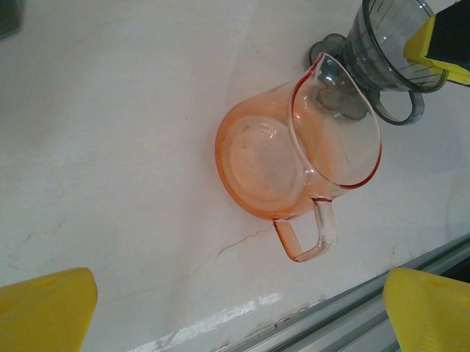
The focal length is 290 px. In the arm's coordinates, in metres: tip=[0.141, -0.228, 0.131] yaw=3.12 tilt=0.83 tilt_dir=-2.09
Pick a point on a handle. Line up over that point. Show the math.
Handle: pixel (322, 205)
Where the gripper would land: (160, 267)
Offset right in the image ≈ 0.078 m
Offset up in the image ≈ 0.037 m
Image right, in the arm's axes = (cos(yaw), sin(yaw)) = (cos(3.12), sin(3.12)) = (-1.000, 0.022)
Image up, in the arm's axes = (-sin(yaw), cos(yaw)) = (-0.022, -1.000)
Move = offset right × image right + offset up × image up = 0.078 × (-1.000, 0.022) + 0.037 × (-0.022, -1.000) = (-0.079, -0.035) m
New position = tip + move = (0.141, -0.228) + (-0.079, -0.035) = (0.062, -0.263) m
Length of the move = √((-0.079)² + (-0.035)²) = 0.086 m
Lined up to begin with (within 0.02 m)? 0.086 ≥ 0.02, so no
